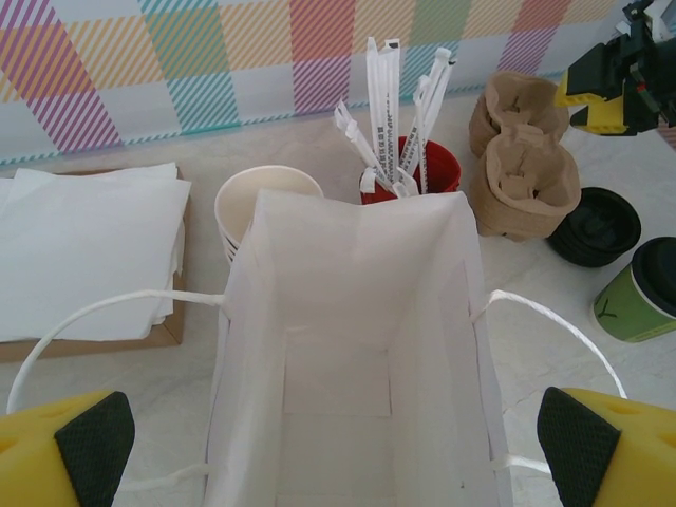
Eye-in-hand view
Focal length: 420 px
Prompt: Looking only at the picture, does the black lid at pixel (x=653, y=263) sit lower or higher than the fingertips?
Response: In the picture, the black lid at pixel (x=653, y=263) appears higher than the fingertips.

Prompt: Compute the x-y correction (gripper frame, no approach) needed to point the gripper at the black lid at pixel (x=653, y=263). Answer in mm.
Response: The alignment correction needed for the black lid at pixel (x=653, y=263) in the gripper's frame is 301 mm to the right and 104 mm down.

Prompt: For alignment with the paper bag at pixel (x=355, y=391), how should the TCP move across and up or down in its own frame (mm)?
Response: Shift 24 mm to the right and 242 mm down.

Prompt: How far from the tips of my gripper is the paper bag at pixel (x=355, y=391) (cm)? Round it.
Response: 35 cm away.

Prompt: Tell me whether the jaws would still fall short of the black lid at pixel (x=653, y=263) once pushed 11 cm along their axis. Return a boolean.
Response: True

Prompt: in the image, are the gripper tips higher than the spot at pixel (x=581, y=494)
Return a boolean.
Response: True.

